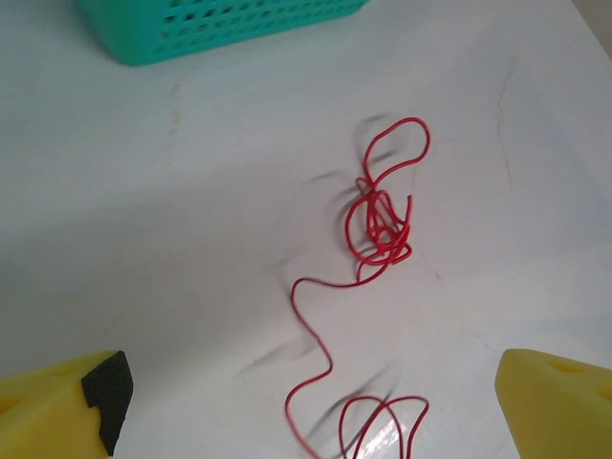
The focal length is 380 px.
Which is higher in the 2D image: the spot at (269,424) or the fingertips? the fingertips
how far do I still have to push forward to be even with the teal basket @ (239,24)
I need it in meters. 0.170 meters
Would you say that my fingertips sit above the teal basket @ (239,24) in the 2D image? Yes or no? no
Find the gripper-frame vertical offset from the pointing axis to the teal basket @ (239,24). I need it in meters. up by 0.085 meters
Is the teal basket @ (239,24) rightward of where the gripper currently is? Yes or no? no
